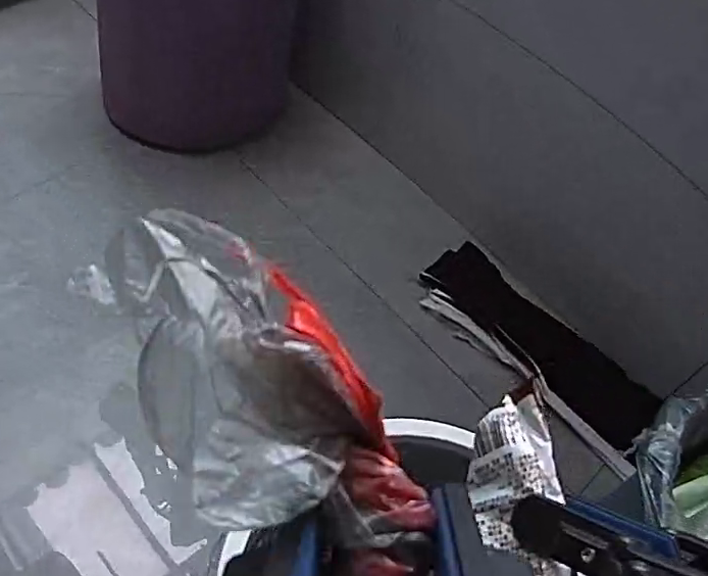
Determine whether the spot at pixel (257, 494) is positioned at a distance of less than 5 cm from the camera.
nope

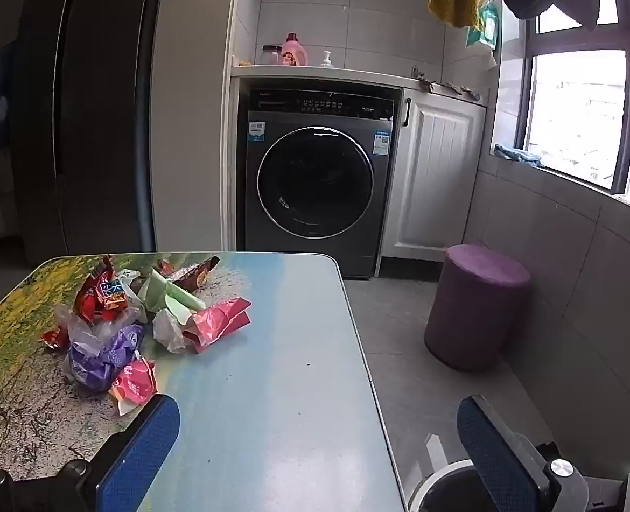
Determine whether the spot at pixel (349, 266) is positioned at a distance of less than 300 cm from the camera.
yep

